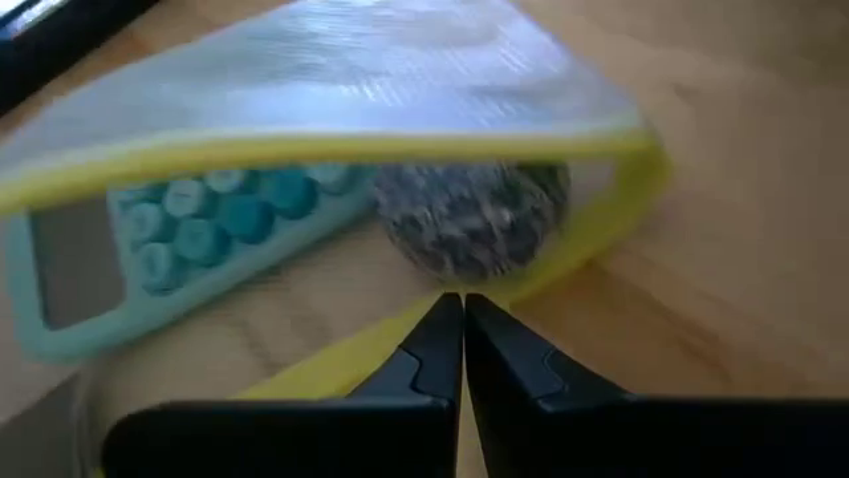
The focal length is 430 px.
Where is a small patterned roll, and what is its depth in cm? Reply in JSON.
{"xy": [472, 218], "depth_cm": 12.0}
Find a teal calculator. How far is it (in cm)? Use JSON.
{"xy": [146, 246], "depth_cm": 17.8}
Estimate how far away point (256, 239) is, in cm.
17.2
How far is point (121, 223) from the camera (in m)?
0.19
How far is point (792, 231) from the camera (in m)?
0.12
